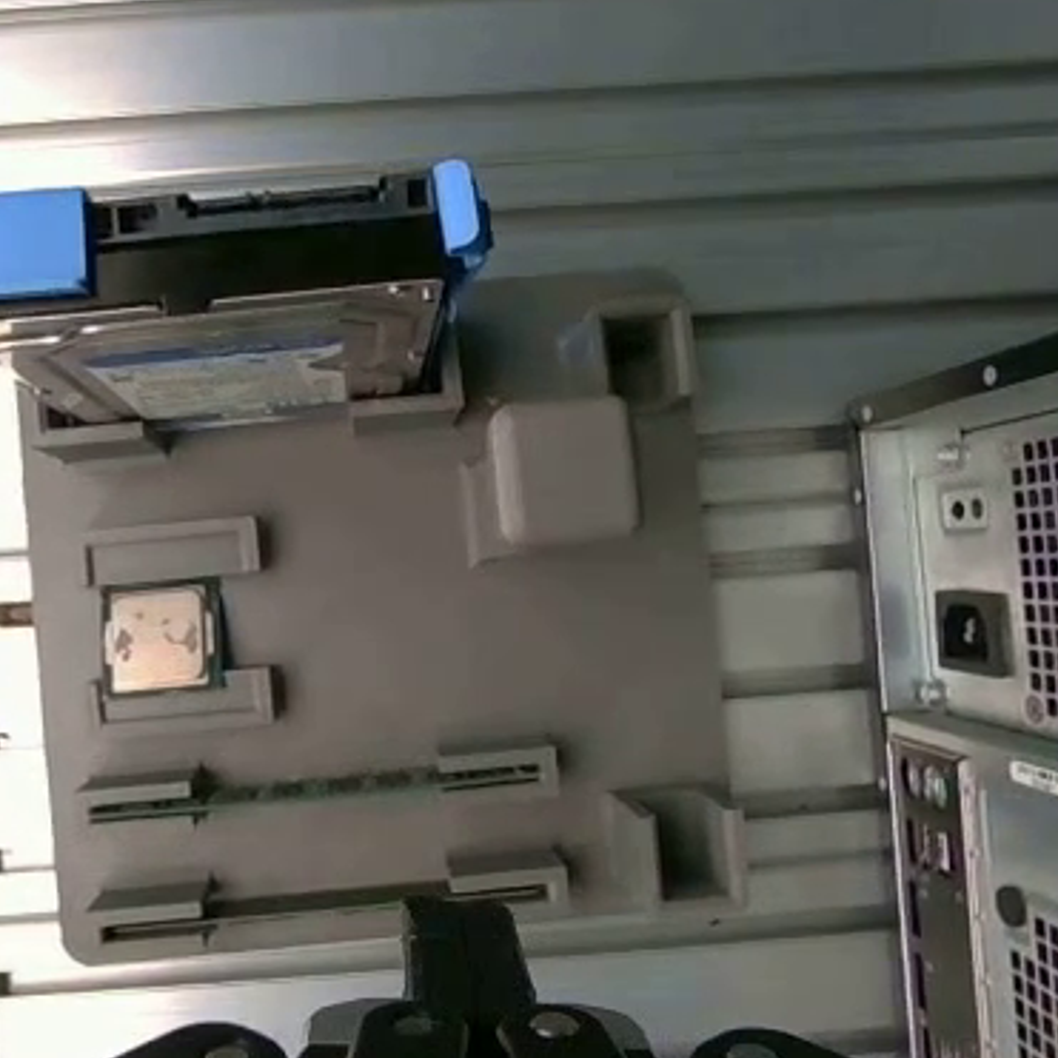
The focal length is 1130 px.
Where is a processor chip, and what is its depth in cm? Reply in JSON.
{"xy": [158, 631], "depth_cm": 35.3}
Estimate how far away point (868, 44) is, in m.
0.381
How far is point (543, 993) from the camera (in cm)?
36.3
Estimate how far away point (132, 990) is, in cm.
36.4
